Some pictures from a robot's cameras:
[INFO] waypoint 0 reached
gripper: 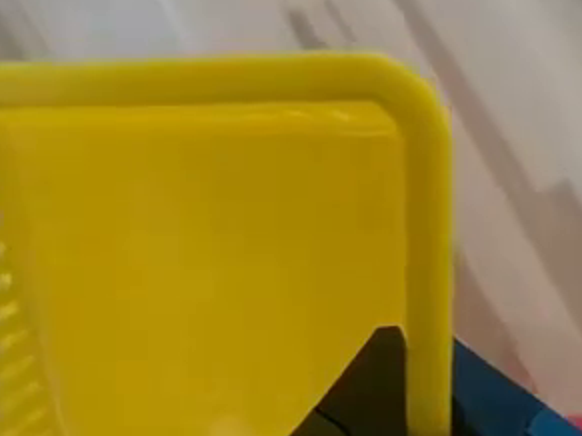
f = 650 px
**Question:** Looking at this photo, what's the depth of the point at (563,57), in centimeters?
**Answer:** 26.2

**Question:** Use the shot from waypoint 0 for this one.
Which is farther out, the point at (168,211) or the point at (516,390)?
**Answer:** point at (168,211)

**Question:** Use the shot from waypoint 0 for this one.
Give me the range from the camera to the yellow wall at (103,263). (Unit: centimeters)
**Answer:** 17.6

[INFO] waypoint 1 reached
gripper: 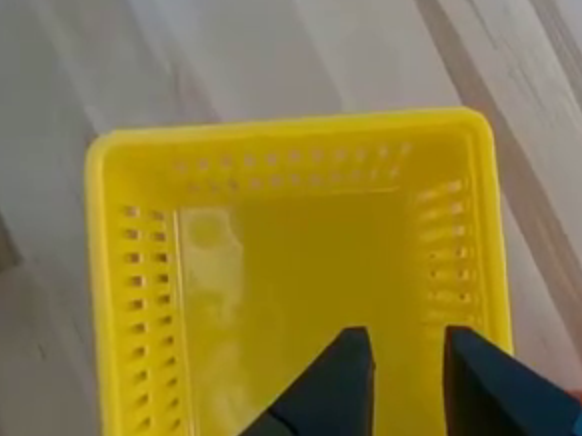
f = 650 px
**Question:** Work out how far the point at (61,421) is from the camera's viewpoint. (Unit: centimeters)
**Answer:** 24.3

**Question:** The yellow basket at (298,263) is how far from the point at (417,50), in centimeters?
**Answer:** 9.4

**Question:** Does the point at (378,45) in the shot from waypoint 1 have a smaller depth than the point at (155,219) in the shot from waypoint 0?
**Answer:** No

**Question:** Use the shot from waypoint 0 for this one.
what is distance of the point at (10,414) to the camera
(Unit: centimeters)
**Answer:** 17.8

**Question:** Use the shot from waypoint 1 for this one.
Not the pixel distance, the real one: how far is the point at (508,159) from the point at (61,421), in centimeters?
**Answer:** 19.6

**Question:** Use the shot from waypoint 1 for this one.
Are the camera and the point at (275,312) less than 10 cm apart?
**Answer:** No

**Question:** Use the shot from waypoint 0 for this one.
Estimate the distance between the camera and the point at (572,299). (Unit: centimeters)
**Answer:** 25.2

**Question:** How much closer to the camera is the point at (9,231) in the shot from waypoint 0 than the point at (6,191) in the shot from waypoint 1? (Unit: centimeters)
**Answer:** 7.1

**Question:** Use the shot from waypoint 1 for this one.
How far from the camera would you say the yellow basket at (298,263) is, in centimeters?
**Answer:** 24.6

